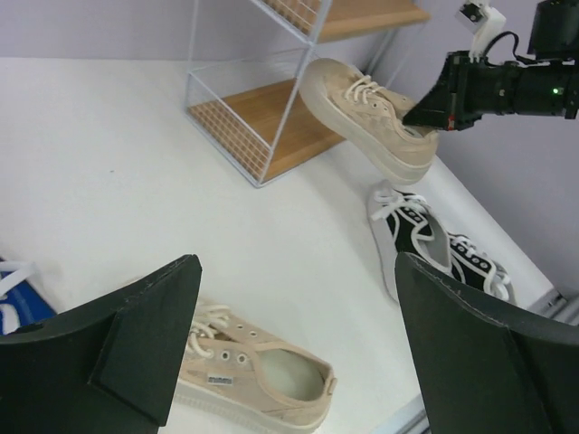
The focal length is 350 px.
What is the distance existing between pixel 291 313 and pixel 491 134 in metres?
0.61

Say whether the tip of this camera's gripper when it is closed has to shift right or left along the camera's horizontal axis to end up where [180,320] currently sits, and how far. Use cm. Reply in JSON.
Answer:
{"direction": "left", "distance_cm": 4.1}

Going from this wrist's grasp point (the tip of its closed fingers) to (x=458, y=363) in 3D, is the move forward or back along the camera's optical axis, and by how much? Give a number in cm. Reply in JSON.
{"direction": "back", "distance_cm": 5.9}

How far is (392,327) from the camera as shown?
488 millimetres

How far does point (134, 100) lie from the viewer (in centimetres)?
57.8

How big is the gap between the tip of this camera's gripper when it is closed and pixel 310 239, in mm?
384

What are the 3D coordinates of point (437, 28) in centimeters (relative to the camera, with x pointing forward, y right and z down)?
(80.1, 32.8, -43.3)

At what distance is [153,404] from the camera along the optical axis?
10.2 centimetres

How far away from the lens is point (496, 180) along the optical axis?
768 mm

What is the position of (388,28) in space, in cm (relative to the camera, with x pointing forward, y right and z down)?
(49.6, 13.4, -26.8)

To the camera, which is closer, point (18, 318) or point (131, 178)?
point (18, 318)

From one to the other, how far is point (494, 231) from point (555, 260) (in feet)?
0.46

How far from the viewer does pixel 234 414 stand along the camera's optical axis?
34.1 cm

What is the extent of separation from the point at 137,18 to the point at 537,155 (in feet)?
2.57

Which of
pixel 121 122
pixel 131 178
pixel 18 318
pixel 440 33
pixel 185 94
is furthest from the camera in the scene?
pixel 440 33

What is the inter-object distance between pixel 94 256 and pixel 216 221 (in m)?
0.16

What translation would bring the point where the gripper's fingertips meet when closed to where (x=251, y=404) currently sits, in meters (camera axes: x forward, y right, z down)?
(0.171, -0.039, 0.151)

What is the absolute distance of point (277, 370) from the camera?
1.148 ft

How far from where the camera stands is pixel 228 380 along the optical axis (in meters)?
0.32

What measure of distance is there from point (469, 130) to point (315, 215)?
468 mm

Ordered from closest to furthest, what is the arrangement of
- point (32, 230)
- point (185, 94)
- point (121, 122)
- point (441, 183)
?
point (32, 230)
point (121, 122)
point (185, 94)
point (441, 183)

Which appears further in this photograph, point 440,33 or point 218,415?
point 440,33

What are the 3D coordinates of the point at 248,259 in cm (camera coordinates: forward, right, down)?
(47.4, -6.1, 5.7)

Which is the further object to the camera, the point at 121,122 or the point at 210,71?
the point at 210,71

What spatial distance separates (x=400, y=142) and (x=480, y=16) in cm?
17.6

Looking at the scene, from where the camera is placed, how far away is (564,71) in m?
0.38

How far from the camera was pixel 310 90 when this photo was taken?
55.2 cm
